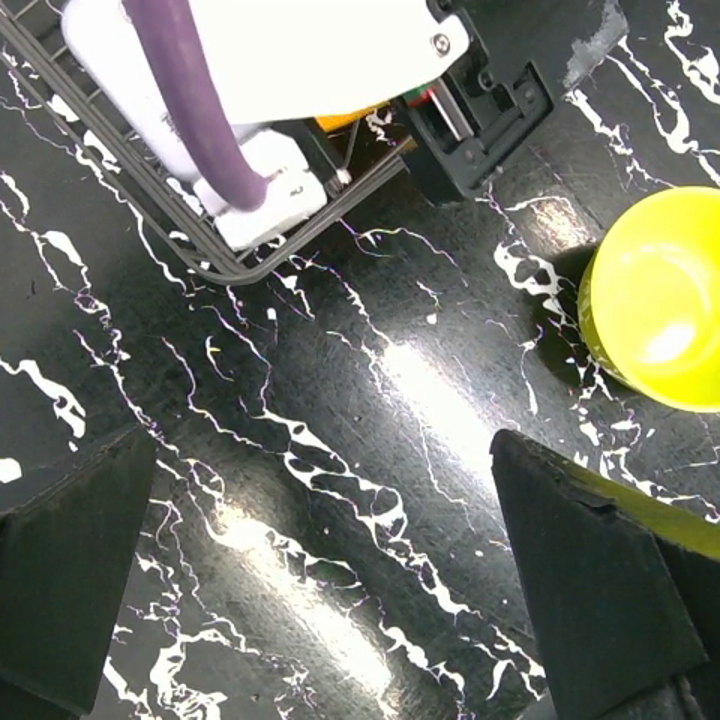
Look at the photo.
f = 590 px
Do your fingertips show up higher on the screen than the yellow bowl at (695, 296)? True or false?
False.
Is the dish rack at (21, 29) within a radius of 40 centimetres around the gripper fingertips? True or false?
True
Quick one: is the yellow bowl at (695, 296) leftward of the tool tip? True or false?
False
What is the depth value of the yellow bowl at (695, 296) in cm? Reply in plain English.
The photo places the yellow bowl at (695, 296) at a depth of 32.9 centimetres.
